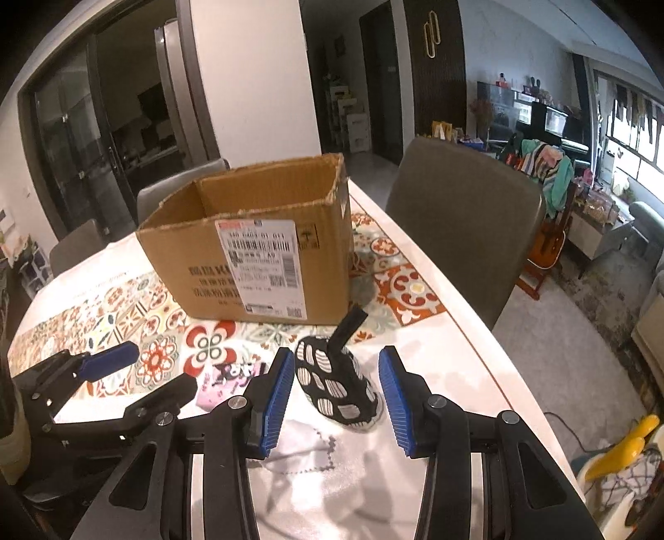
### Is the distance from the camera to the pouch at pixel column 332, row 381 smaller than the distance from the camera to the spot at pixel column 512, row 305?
Yes

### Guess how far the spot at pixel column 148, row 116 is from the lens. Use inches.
The camera is 88.3 inches from the spot at pixel column 148, row 116.

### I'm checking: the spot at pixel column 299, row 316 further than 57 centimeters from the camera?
No

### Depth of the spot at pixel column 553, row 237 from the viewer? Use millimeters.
Looks like 910 millimeters.

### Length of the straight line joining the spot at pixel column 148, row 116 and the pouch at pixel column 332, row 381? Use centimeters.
They're about 413.1 centimeters apart.

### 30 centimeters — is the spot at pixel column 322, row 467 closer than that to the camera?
Yes

